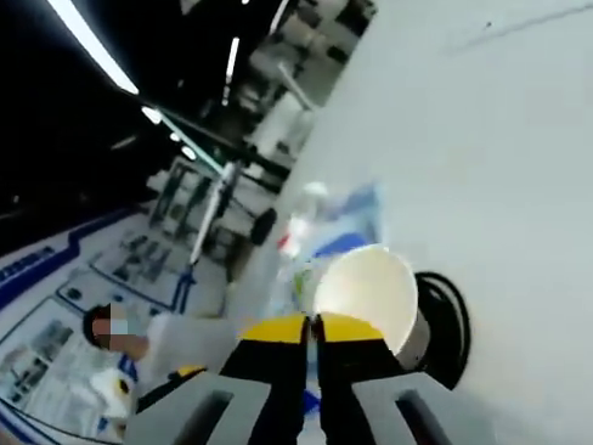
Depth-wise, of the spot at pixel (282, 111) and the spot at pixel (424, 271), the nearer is the spot at pixel (424, 271).
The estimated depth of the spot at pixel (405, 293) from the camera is 11.8 cm.
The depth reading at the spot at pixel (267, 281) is 47.7 cm.
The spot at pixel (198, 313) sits 280.5 cm from the camera.
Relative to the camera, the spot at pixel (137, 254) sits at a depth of 313.3 cm.
